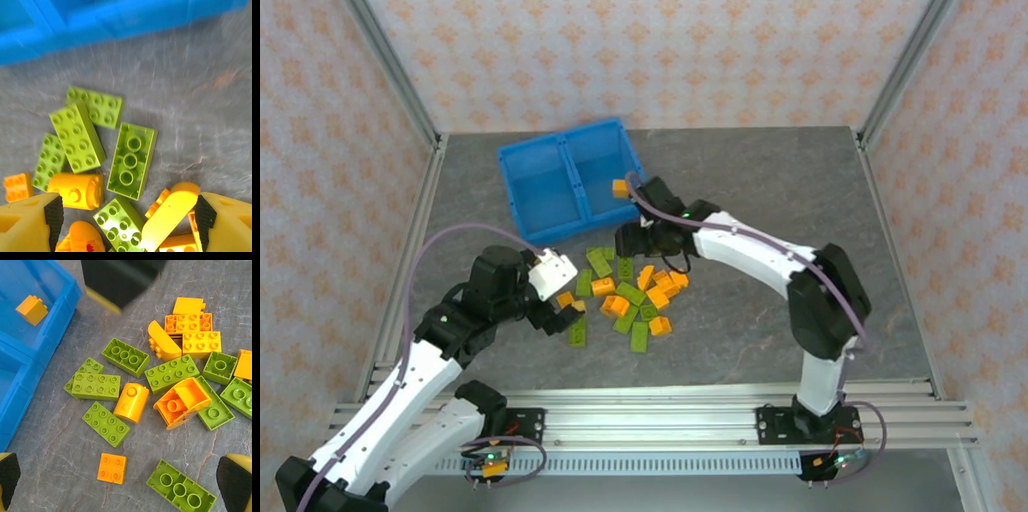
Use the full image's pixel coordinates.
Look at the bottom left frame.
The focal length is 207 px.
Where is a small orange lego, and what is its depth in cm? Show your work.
Pixel: (112, 468)
Edges: (99, 466), (126, 470)
Size in pixels = √((126 − 99)² + (470 − 466)²) = 27 px
Real size ≈ 3.4 cm
Depth = focal length × real size / size in pixels = 207 × 3.4 / 27 = 26.1 cm
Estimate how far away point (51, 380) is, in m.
0.336
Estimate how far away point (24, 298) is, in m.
0.417
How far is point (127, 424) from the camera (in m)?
0.276
